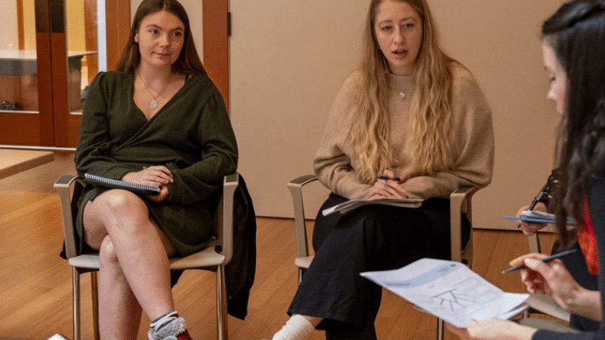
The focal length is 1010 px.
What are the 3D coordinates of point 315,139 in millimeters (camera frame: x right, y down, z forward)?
(66, -165, 5422)

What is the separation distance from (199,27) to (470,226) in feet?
8.61

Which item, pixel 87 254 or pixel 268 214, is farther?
pixel 268 214

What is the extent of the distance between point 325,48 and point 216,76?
61 cm

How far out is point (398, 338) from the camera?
12.1ft

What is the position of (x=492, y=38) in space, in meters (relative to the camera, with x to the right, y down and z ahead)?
(0.96, -0.66, 5.19)

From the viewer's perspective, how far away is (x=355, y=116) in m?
3.22

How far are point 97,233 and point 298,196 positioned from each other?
65cm

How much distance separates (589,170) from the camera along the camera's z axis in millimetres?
1655

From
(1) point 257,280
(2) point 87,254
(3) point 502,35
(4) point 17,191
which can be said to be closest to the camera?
(2) point 87,254

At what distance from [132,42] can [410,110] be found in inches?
38.7

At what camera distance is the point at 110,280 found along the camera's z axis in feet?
10.0

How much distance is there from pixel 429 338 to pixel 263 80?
216 centimetres

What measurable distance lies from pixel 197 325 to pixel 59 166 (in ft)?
12.1

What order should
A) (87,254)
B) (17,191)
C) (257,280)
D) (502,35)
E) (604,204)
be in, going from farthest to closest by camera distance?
1. (17,191)
2. (502,35)
3. (257,280)
4. (87,254)
5. (604,204)

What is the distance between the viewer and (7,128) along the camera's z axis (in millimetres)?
7828

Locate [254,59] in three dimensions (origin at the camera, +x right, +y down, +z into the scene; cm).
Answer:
(-26, -59, 542)

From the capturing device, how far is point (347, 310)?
2744 millimetres

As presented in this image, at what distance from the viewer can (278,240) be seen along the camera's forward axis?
5120 millimetres

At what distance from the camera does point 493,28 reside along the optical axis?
17.0 ft

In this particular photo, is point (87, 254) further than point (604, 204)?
Yes

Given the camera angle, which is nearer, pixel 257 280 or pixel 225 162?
pixel 225 162

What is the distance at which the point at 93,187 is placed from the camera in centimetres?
320
